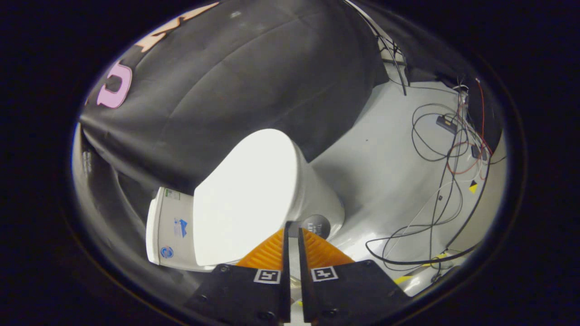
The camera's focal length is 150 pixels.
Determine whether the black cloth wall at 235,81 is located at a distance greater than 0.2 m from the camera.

yes

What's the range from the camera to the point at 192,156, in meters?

The distance between the lens and the point at 192,156 is 0.468 m.

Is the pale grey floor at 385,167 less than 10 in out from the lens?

no

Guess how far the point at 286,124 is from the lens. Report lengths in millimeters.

The range from the camera to the point at 286,124 is 489 mm.

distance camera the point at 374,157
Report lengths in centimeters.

In this image, the depth of the point at 374,157 is roughly 41.5 cm.

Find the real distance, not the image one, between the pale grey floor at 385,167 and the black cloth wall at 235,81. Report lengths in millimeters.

Measured point to point, the pale grey floor at 385,167 and the black cloth wall at 235,81 are 540 mm apart.

